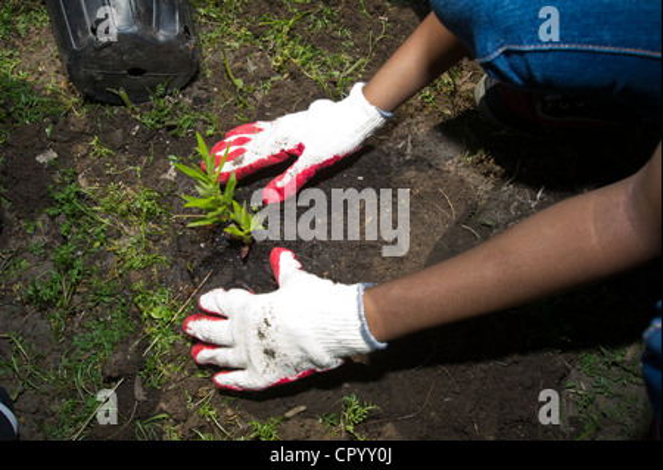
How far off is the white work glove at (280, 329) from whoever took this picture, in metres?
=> 0.750 metres from the camera.
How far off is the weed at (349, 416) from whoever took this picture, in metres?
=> 0.785 metres from the camera.
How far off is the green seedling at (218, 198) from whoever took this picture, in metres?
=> 0.802 metres from the camera.
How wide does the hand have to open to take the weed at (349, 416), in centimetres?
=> 6.1 centimetres wide.
